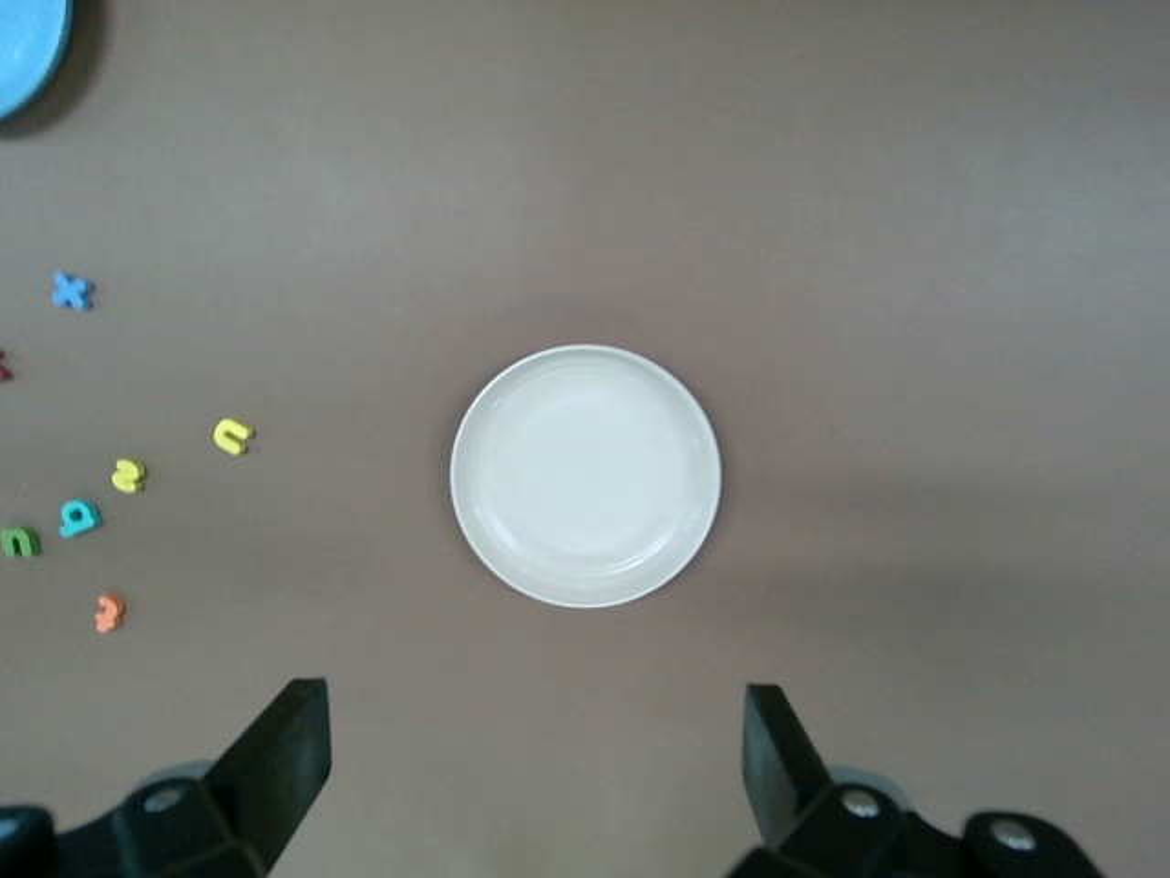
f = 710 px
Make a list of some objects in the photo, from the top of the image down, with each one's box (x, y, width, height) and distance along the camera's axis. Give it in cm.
white plate: [450, 346, 270, 261], 54.0 cm
blue letter: [60, 499, 42, 39], 57.2 cm

